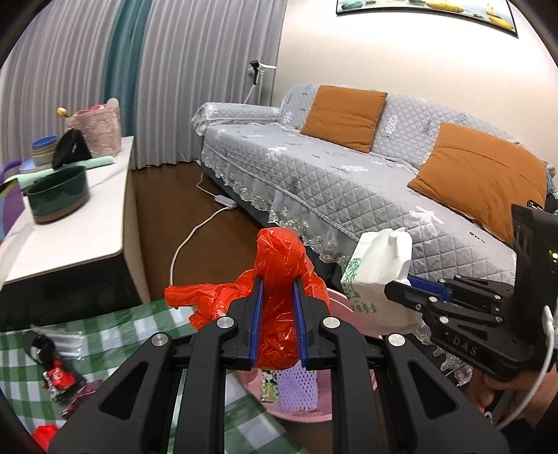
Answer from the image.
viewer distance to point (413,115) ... 0.884 metres
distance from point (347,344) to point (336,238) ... 0.574 metres
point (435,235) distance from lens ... 0.382 metres
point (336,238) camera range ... 0.621 metres
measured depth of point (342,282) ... 0.236 metres
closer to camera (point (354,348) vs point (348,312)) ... Point (354,348)
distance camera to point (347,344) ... 0.066 metres
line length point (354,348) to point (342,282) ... 0.180 metres
